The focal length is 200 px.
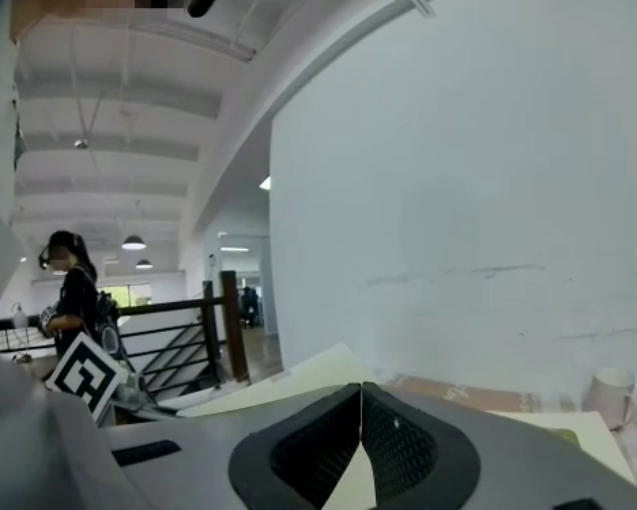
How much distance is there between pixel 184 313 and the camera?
222.3 centimetres

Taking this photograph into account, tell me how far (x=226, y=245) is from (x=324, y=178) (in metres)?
4.23

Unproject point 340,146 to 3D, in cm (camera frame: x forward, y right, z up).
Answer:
(75.2, 7.4, 41.7)

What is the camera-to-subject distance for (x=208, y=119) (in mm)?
2816

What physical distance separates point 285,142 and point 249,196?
130.28 inches

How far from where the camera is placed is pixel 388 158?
0.58 m

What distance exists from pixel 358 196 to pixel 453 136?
0.34m

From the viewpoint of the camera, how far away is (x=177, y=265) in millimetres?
5213

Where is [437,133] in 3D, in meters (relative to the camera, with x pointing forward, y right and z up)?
(0.462, 0.302, 0.337)

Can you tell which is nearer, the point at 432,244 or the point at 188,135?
the point at 432,244

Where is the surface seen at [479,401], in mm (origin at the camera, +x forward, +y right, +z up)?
(282, 332, -307)

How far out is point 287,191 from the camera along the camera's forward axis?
1034 mm

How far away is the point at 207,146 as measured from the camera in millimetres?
3024

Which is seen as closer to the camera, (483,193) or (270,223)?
(483,193)

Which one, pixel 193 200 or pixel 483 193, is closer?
pixel 483 193

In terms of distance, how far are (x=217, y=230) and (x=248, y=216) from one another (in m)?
0.75

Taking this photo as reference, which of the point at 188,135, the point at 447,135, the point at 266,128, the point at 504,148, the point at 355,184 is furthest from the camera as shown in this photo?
the point at 188,135

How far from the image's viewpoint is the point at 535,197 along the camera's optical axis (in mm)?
282

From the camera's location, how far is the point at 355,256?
668 mm

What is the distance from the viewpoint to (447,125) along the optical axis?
0.44m

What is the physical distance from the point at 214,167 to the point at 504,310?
9.202 ft

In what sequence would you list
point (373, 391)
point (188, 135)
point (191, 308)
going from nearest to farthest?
point (373, 391)
point (191, 308)
point (188, 135)

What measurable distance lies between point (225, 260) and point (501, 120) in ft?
16.74
